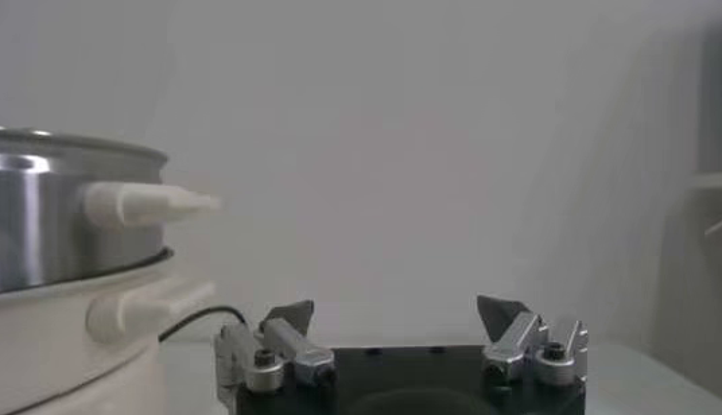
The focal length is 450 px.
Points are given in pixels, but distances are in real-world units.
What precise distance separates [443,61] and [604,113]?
0.245 meters

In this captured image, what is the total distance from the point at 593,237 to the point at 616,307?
11.1 centimetres

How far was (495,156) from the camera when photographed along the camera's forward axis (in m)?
0.611

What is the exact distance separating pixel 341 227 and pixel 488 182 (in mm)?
213

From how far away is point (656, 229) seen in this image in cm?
62.7

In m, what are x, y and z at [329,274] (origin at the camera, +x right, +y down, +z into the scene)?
(-0.042, 0.091, 0.609)

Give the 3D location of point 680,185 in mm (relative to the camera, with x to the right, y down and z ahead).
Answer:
(473, -33, 626)

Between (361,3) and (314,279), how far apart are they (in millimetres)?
373

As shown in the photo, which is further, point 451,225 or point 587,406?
point 451,225

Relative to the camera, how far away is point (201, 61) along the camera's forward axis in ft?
1.890

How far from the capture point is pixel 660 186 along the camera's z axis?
624 mm

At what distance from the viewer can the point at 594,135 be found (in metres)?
0.617

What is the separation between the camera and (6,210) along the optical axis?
0.690 feet

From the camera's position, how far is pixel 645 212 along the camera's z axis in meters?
0.625

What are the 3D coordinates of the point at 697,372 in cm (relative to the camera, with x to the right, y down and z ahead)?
(51.4, 25.2, 64.2)

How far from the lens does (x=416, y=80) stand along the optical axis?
1.966 ft

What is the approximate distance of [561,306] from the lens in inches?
24.66

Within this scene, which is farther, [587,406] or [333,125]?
[333,125]

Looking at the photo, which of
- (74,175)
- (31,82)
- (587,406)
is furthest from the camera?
(31,82)

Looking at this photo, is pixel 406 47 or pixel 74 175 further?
pixel 406 47

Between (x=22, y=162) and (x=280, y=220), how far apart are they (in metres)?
0.392

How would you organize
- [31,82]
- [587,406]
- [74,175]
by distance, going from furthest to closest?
1. [31,82]
2. [587,406]
3. [74,175]

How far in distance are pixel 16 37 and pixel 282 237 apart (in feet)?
1.290
